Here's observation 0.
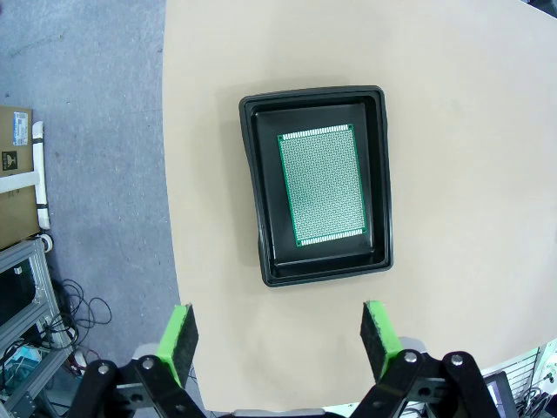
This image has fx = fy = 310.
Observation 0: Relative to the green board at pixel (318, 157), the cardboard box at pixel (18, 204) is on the left in the image.
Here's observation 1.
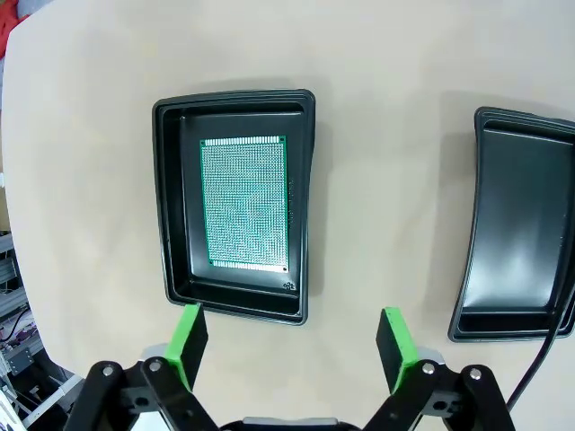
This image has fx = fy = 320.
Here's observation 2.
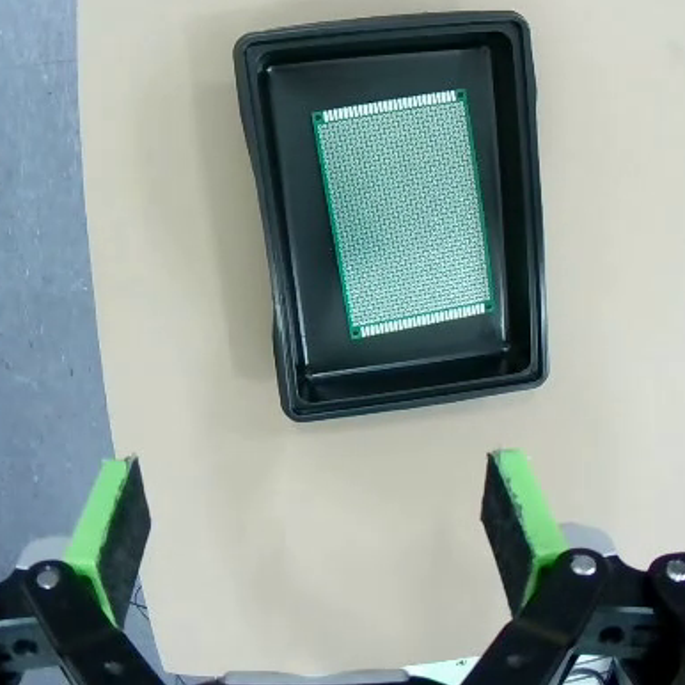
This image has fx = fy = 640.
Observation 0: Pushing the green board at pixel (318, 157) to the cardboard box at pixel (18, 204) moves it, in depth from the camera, farther
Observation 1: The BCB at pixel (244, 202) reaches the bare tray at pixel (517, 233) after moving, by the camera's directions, 240 mm to the right, 28 mm down and 50 mm back.
